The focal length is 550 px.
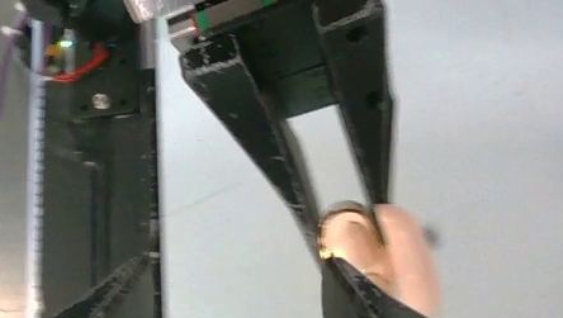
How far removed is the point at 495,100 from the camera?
45.2 centimetres

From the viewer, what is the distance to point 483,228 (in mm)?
429

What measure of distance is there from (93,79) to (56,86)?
44 millimetres

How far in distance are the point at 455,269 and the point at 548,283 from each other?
0.213ft

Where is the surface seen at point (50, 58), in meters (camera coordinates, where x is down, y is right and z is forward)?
(-0.100, -0.233, 0.540)

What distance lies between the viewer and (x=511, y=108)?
0.45 m

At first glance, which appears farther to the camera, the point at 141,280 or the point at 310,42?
the point at 310,42

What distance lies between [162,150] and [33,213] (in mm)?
140

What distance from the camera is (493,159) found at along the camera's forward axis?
0.44 metres

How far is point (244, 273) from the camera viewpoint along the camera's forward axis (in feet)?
1.49

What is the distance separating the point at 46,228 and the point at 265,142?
0.36 meters

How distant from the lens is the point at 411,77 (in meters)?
0.47

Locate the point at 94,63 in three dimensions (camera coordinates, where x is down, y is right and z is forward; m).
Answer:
(-0.090, -0.179, 0.517)

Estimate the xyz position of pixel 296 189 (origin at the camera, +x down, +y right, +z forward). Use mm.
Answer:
(13, 5, 225)

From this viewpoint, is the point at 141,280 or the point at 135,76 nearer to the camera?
the point at 141,280

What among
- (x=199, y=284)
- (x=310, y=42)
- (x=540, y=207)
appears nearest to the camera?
(x=310, y=42)

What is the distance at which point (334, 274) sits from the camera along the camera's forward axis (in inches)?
5.07

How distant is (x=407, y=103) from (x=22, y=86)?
14.65 inches

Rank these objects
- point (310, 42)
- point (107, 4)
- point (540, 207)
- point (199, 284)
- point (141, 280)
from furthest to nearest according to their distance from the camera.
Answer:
point (107, 4), point (199, 284), point (540, 207), point (310, 42), point (141, 280)

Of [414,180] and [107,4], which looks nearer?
[414,180]

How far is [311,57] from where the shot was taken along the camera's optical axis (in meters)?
0.22

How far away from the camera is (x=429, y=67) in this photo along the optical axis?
468mm

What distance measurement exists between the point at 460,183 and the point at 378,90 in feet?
0.87
